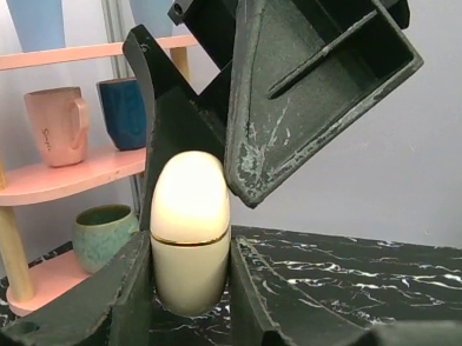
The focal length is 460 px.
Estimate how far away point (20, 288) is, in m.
0.65
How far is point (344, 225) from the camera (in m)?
0.85
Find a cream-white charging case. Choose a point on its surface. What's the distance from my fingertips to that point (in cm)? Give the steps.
Where the fingertips would meet: pixel (189, 247), depth ≈ 14.9 cm
Cream-white charging case: pixel (191, 195), depth ≈ 12.5 cm
Ahead = object depth - fingertip depth = 12.5 - 14.9 = -2.4 cm
Right of the fingertips ≈ 0.1 cm
Down from the fingertips ≈ -1.7 cm
Straight-line distance = √(ahead² + right² + down²) = √((-2.4)² + 0.1² + (-1.7)²) = 2.9 cm
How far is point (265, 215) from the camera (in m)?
0.93
